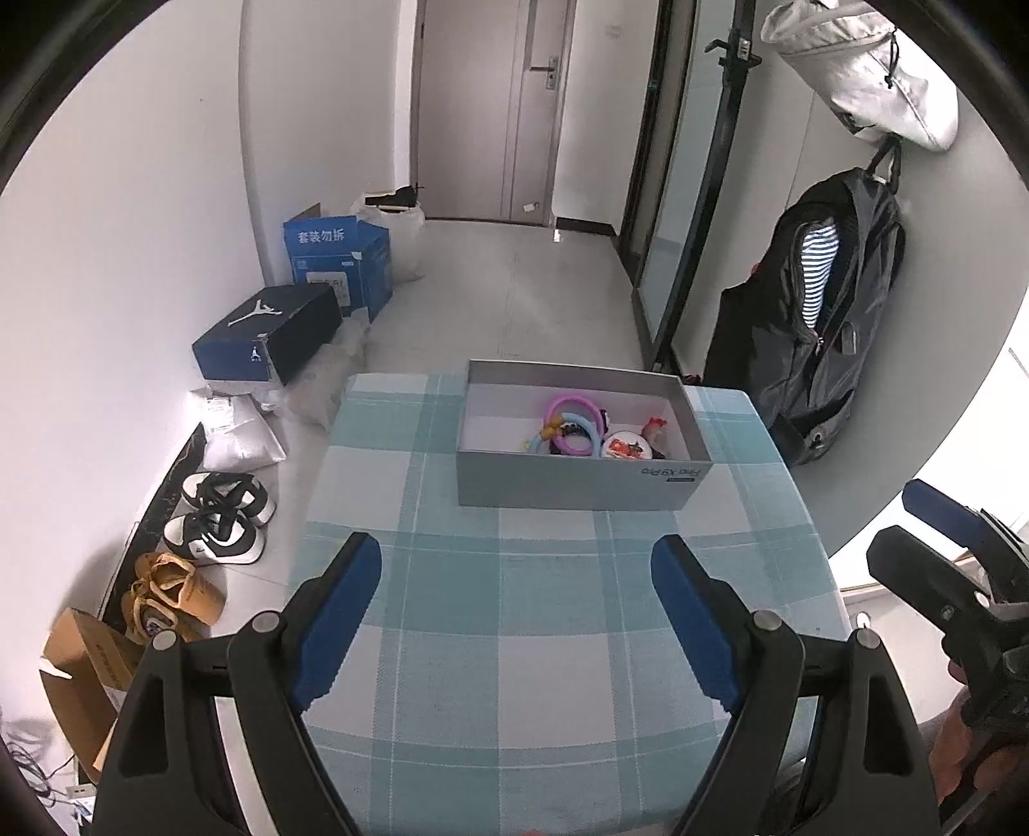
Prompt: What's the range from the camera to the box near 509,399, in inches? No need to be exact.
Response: Roughly 13 in.

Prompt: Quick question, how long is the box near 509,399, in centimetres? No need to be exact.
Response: 20 cm.

